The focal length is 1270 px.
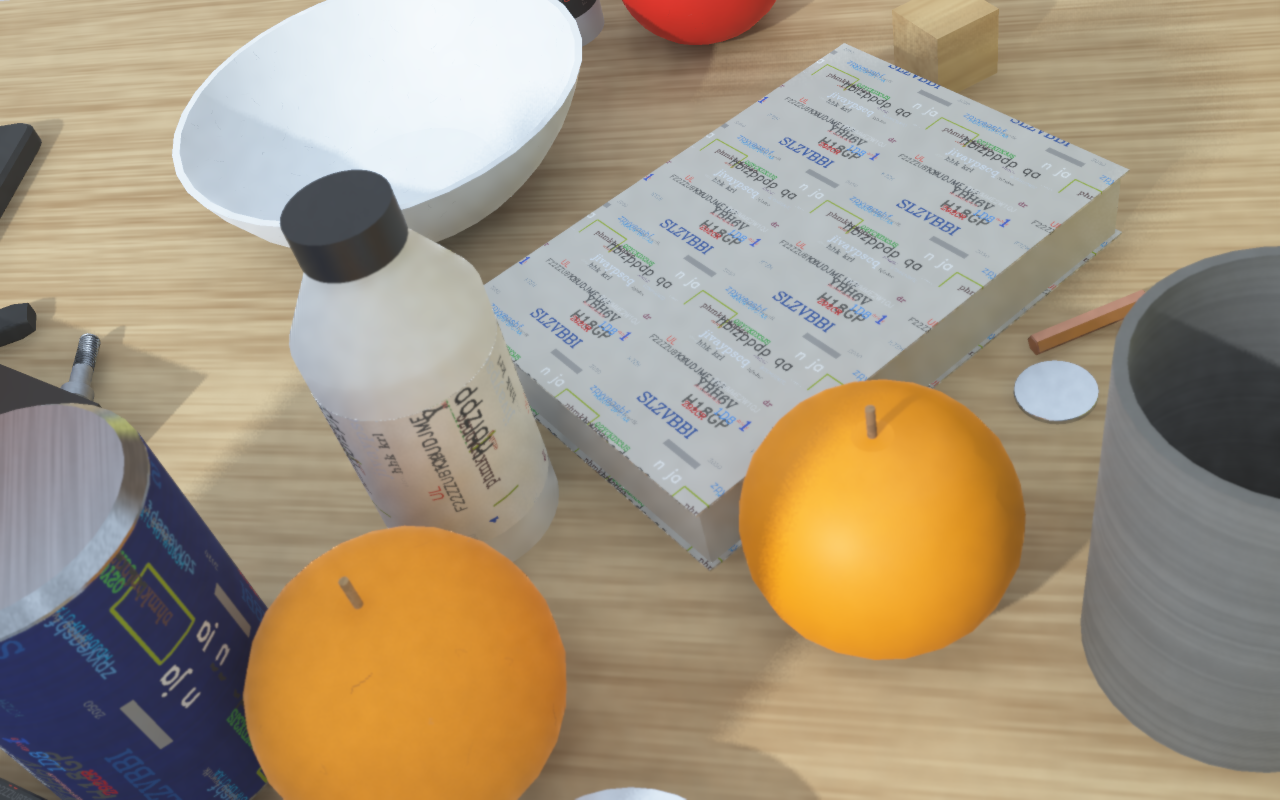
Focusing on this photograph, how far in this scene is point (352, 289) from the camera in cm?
32.7

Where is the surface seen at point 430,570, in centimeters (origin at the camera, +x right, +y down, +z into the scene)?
(-5.1, 4.2, 31.1)

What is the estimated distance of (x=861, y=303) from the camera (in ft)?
1.33

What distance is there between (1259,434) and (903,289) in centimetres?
11.8

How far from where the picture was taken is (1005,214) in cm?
42.2

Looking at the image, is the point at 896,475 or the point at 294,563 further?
the point at 294,563

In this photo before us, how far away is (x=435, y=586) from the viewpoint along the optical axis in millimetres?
307

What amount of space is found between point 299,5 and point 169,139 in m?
0.12

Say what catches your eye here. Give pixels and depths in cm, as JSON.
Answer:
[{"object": "bowl", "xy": [383, 108], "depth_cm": 57.2}, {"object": "bottle", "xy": [413, 369], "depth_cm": 33.4}]

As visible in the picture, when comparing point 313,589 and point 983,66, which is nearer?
point 313,589

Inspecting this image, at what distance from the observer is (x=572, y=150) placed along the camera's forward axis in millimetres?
541

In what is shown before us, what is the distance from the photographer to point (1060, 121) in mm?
493

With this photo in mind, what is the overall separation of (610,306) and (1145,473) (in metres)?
0.21

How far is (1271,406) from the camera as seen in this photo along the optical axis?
319 millimetres

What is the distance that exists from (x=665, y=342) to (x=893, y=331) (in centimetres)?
7.3

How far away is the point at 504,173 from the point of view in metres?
0.47

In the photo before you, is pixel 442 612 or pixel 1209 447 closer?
pixel 442 612

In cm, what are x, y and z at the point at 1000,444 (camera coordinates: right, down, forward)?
(9.4, 1.2, 33.2)
